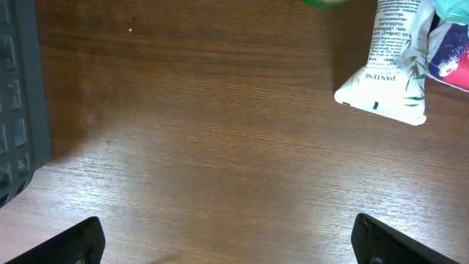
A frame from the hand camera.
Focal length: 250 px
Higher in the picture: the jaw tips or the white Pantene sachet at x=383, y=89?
the white Pantene sachet at x=383, y=89
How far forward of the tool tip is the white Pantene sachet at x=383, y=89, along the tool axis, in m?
0.131 m
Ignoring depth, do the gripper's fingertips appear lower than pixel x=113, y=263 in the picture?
no
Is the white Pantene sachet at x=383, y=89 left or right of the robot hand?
right
